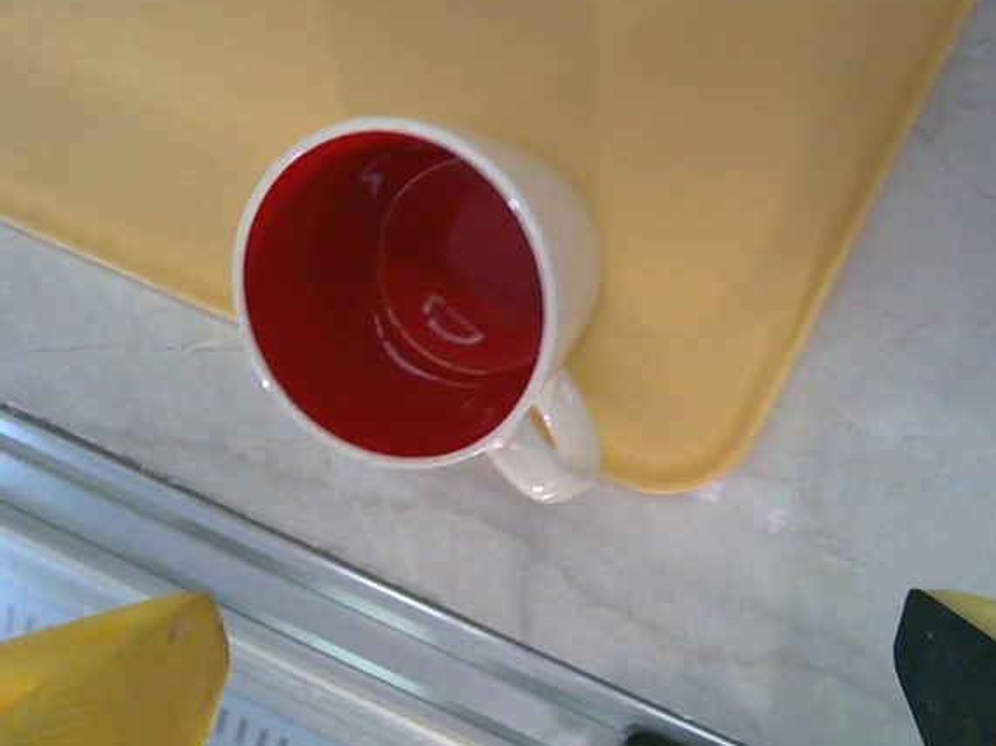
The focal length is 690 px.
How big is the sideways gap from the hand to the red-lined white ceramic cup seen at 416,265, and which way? About 4.9 cm to the left.
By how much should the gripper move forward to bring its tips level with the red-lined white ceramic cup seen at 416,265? About 16.2 cm, forward only.
